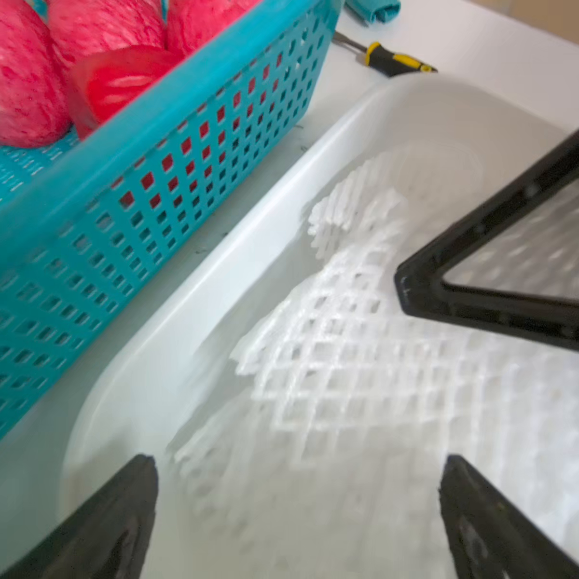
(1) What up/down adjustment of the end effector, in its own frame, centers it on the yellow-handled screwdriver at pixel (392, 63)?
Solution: up: 12.0 centimetres
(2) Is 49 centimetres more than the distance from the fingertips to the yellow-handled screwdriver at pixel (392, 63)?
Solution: yes
